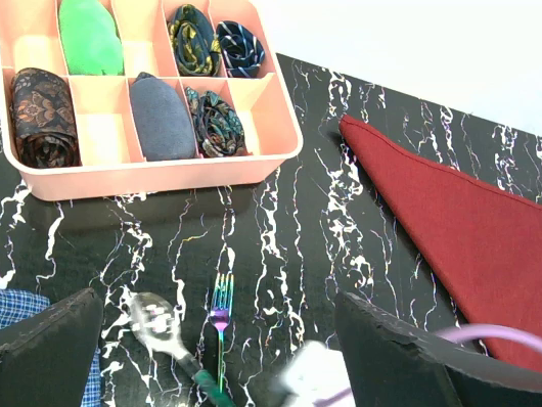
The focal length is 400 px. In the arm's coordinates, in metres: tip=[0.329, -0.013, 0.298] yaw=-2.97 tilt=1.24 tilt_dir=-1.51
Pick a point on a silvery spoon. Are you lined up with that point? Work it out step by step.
Silvery spoon: pixel (152, 320)
Spot straight below the gripper: (136, 362)
Offset right in the picture ≈ 0.012 m
Offset up in the picture ≈ 0.041 m
Picture right, in the arm's axes = (cos(yaw), sin(yaw)) = (cos(-2.97), sin(-2.97)) = (-0.985, -0.171)
Picture up, in the arm's axes = (-sin(yaw), cos(yaw)) = (0.171, -0.985)
Move = offset right * picture right + offset up * picture up = 0.012 * (-0.985, -0.171) + 0.041 * (0.171, -0.985) = (-0.005, -0.042) m
Target = tip + move = (0.329, -0.013) + (-0.005, -0.042) = (0.324, -0.055) m
Distance to move = sqrt((-0.005)^2 + (-0.042)^2) = 0.042 m
Lined up (within 0.02 m)? 0.042 >= 0.02, so no
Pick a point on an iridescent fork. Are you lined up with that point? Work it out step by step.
Iridescent fork: pixel (219, 377)
Spot straight below the gripper: (136, 362)
Offset right in the picture ≈ 0.089 m
Offset up in the picture ≈ -0.013 m
Picture right, in the arm's axes = (cos(yaw), sin(yaw)) = (cos(-2.97), sin(-2.97)) = (-0.985, -0.171)
Picture up, in the arm's axes = (-sin(yaw), cos(yaw)) = (0.171, -0.985)
Move = offset right * picture right + offset up * picture up = 0.089 * (-0.985, -0.171) + (-0.013) * (0.171, -0.985) = (-0.090, -0.002) m
Target = tip + move = (0.329, -0.013) + (-0.090, -0.002) = (0.239, -0.015) m
Distance to move = sqrt((-0.090)^2 + (-0.002)^2) = 0.090 m
Lined up (within 0.02 m)? 0.090 >= 0.02, so no
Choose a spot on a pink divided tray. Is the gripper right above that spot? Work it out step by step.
Pink divided tray: pixel (152, 179)
Spot straight below the gripper: (136, 362)
Offset right in the picture ≈ -0.004 m
Offset up in the picture ≈ 0.184 m
Picture right, in the arm's axes = (cos(yaw), sin(yaw)) = (cos(-2.97), sin(-2.97)) = (-0.985, -0.171)
Picture up, in the arm's axes = (-sin(yaw), cos(yaw)) = (0.171, -0.985)
Move = offset right * picture right + offset up * picture up = -0.004 * (-0.985, -0.171) + 0.184 * (0.171, -0.985) = (0.035, -0.181) m
Target = tip + move = (0.329, -0.013) + (0.035, -0.181) = (0.364, -0.194) m
Distance to move = sqrt(0.035^2 + (-0.181)^2) = 0.184 m
Lined up (within 0.02 m)? 0.184 >= 0.02, so no
